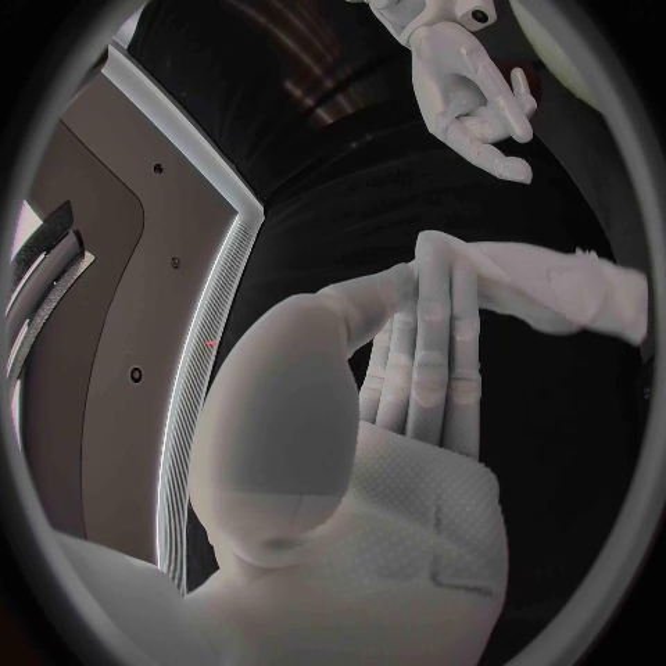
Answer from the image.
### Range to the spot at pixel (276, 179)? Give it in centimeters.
124.4 centimeters

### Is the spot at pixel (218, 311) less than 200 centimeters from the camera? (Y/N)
Y

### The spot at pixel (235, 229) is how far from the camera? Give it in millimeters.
1225 millimeters

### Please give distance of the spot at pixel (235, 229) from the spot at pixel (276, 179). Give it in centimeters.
44.6 centimeters

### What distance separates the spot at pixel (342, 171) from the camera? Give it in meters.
1.042 meters

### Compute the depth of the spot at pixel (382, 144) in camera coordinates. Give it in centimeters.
89.6 centimeters

